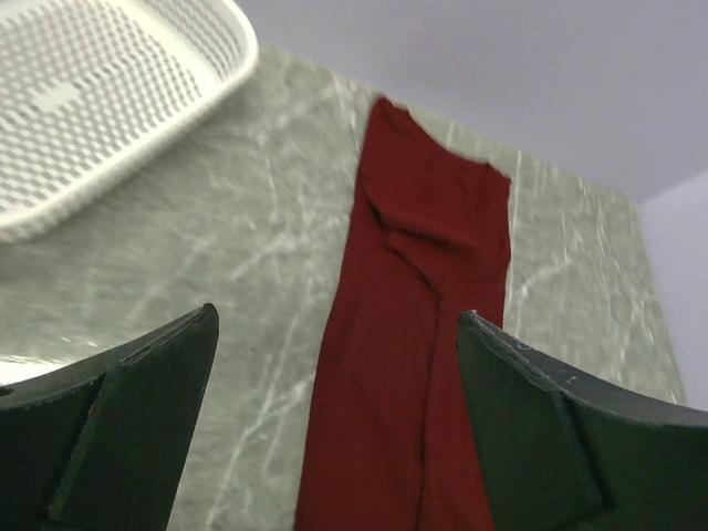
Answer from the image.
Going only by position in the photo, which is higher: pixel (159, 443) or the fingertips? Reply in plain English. In the photo, the fingertips appear higher than pixel (159, 443).
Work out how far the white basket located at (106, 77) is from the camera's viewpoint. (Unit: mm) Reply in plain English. Roughly 445mm from the viewpoint.
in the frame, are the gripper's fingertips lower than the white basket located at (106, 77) Yes.
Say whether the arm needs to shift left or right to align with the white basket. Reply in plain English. Left, as far as I can tell.
